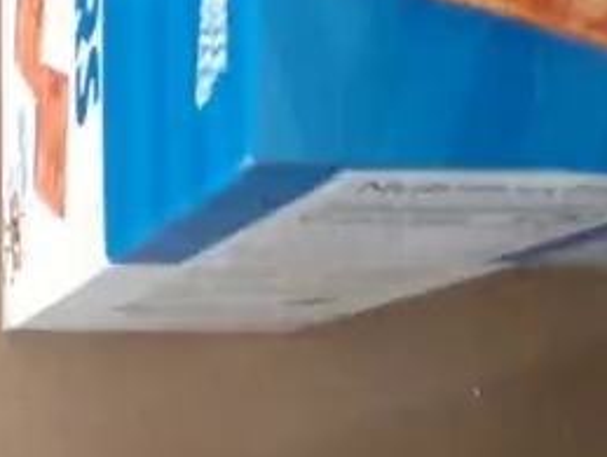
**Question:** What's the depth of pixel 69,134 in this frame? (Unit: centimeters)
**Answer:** 24.4

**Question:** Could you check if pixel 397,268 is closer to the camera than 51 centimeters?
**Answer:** yes

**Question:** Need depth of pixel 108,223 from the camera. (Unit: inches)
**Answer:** 8.3

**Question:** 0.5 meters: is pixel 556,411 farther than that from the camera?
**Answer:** no

